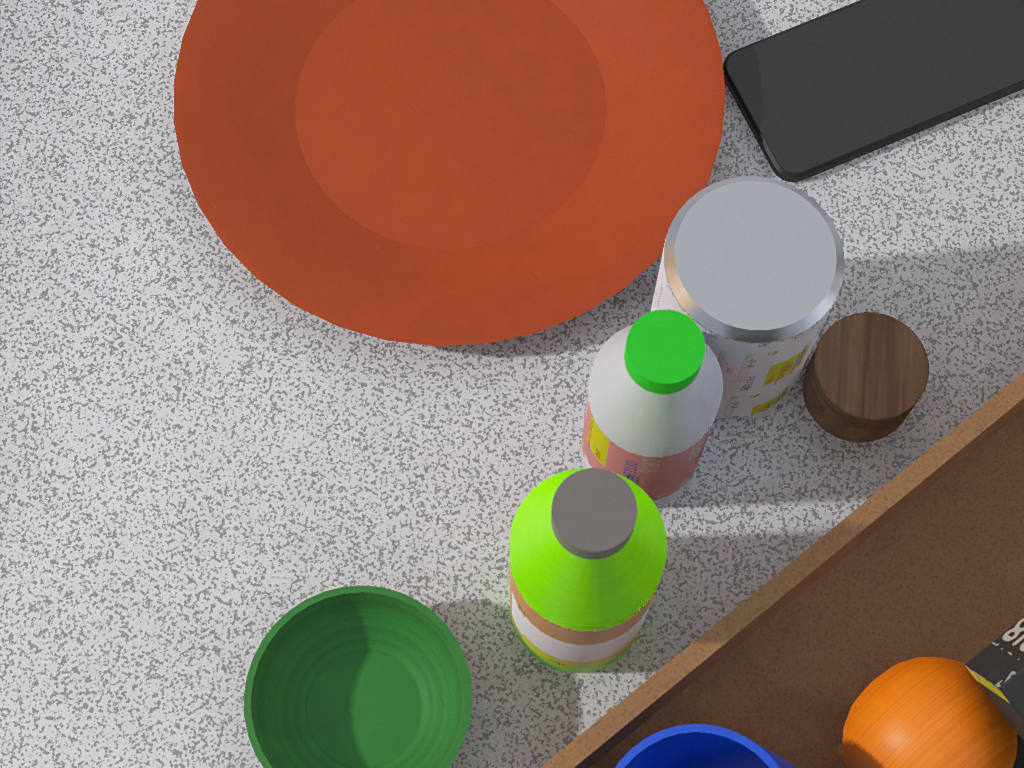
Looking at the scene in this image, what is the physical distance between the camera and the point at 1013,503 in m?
0.771

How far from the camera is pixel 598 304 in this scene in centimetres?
80.5

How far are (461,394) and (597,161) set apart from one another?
0.134 meters

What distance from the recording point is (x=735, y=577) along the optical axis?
763mm

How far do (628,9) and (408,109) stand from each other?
12.0 centimetres

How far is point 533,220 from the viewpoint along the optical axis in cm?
81.4

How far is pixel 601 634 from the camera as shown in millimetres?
662

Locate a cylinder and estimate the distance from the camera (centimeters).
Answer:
[865, 377], 75.5 centimeters

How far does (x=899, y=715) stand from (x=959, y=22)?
362 mm

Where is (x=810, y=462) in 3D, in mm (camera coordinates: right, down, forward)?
(137, 36, 780)

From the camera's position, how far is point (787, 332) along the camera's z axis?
68.6cm

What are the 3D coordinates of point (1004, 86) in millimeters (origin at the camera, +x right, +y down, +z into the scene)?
(241, -145, 832)

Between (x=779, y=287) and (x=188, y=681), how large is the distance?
308 mm

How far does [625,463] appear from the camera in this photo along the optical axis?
70.9cm

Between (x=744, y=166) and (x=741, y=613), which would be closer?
(x=741, y=613)

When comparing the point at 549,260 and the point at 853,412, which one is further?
the point at 549,260

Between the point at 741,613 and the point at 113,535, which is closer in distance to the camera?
the point at 741,613

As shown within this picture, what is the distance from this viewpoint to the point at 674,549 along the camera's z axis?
30.22 inches
